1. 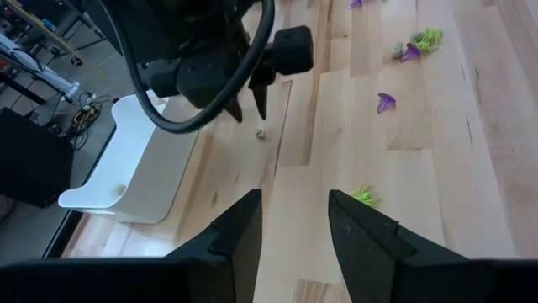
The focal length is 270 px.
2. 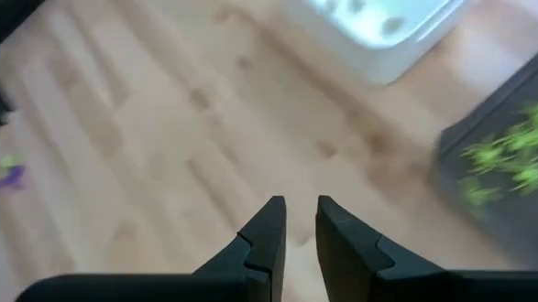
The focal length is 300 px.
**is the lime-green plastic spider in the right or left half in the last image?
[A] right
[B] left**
A

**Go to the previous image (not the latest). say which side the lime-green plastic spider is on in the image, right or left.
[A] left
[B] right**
B

